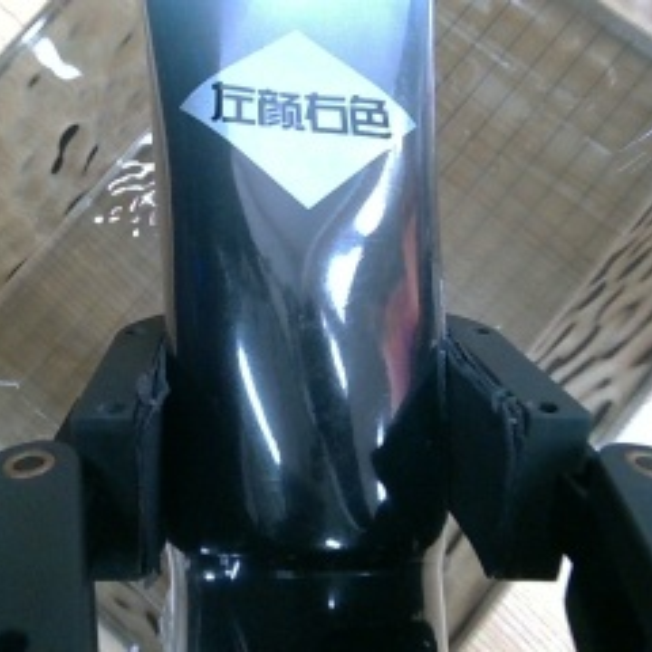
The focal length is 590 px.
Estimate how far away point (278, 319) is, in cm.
7.5
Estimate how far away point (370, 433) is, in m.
0.07
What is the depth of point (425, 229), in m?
0.08
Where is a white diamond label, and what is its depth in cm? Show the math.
Pixel: (289, 104)
Endpoints: (236, 63), (364, 165)
Size in pixels = sqrt((364 - 236)^2 + (165 - 63)^2) = 164 px
Physical size ≈ 2.1 cm
Depth = focal length * physical size / size in pixels = 590 * 2.1 / 164 = 7.6 cm
